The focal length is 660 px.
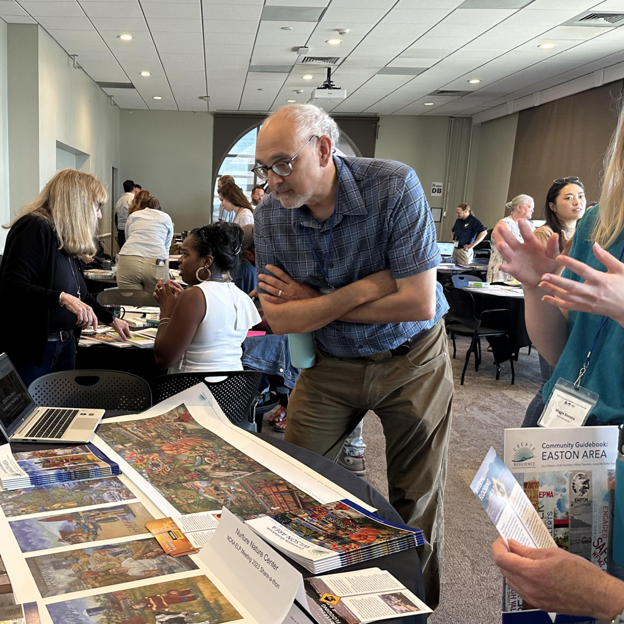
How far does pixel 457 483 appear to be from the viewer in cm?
358

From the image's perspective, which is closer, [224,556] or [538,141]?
[224,556]

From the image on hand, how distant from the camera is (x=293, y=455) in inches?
64.1

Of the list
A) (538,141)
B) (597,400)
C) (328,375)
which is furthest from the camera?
(538,141)

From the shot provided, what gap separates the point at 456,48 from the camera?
8.81 meters

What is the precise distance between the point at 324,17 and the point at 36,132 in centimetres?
359

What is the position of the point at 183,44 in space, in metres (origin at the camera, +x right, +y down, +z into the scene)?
(-1.67, -3.48, 8.72)

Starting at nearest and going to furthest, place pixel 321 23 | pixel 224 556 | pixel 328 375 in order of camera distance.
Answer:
pixel 224 556 < pixel 328 375 < pixel 321 23

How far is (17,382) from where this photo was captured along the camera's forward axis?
68.4 inches

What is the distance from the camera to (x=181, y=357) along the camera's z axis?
283 cm

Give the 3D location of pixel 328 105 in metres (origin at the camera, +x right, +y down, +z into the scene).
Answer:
(0.30, -3.98, 12.96)

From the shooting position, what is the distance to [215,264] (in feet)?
9.50

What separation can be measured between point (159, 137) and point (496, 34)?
9.36 meters

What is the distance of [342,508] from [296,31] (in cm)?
770

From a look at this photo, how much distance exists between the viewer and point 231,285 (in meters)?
2.93

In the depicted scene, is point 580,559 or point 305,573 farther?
point 305,573

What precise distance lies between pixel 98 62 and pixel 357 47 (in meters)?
3.99

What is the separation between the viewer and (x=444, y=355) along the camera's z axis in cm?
214

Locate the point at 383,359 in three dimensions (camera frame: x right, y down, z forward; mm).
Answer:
(221, 146, 2036)

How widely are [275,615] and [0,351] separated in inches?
102

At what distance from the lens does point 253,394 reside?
2.57m

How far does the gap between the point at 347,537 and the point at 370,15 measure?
7.17 metres

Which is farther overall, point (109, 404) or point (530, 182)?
point (530, 182)
